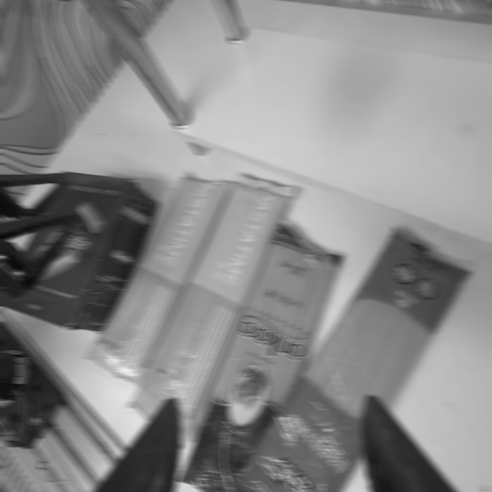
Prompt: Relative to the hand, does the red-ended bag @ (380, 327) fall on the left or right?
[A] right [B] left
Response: A

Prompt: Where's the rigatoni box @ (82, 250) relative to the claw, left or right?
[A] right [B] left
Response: B

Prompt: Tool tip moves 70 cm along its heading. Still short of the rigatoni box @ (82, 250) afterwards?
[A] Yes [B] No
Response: B

